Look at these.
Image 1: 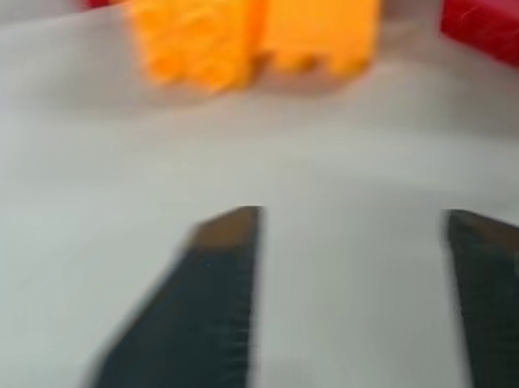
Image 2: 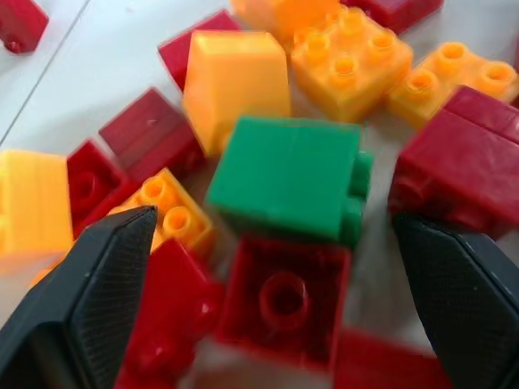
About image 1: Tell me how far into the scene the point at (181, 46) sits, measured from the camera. 17.9 centimeters
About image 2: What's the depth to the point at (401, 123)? 12.4 centimeters
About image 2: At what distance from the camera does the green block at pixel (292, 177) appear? 9.2 centimeters
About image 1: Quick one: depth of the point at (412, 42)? 19.0 centimeters
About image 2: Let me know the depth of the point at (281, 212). 8.8 centimeters
